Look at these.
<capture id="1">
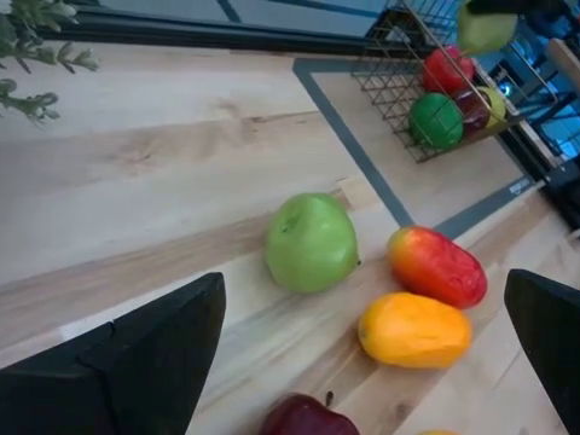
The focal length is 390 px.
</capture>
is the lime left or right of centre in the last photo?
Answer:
Right
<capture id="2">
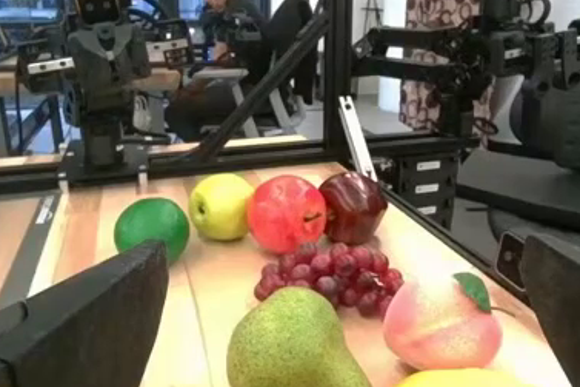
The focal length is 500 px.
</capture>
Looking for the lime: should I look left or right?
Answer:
Left
